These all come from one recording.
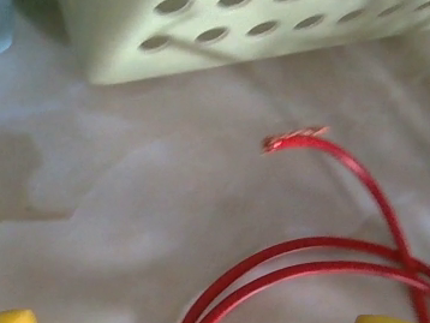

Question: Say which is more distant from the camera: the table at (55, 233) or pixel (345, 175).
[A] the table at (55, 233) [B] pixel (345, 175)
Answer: [B] pixel (345, 175)

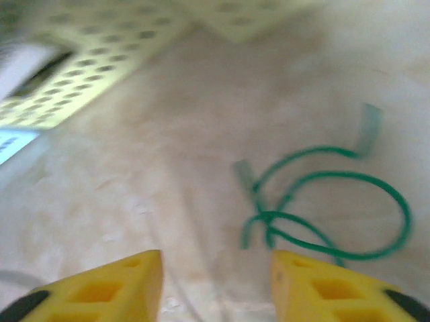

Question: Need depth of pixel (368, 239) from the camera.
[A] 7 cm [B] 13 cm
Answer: [B] 13 cm

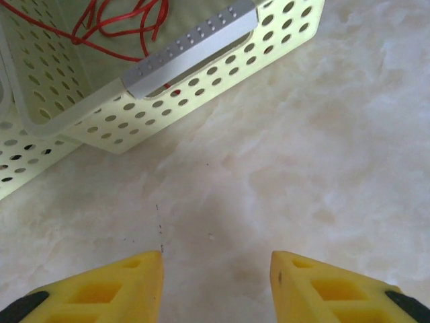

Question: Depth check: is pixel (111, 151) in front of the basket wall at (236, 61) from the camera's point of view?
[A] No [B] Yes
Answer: [A] No

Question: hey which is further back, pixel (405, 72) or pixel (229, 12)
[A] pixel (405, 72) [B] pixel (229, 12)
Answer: [A] pixel (405, 72)

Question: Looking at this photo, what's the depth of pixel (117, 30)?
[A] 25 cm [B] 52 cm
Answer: [A] 25 cm

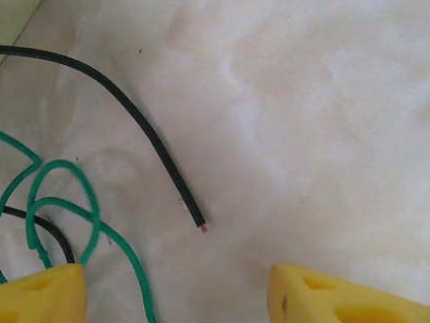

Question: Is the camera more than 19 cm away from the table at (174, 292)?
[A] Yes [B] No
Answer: [B] No

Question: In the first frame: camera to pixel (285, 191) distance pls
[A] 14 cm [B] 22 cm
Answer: [A] 14 cm

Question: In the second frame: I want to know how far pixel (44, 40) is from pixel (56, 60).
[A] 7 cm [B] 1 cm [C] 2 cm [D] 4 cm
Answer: [C] 2 cm

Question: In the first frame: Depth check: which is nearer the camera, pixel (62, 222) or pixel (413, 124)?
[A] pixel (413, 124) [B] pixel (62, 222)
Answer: [B] pixel (62, 222)

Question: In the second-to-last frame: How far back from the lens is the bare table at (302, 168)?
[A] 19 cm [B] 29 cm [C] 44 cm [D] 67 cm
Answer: [A] 19 cm

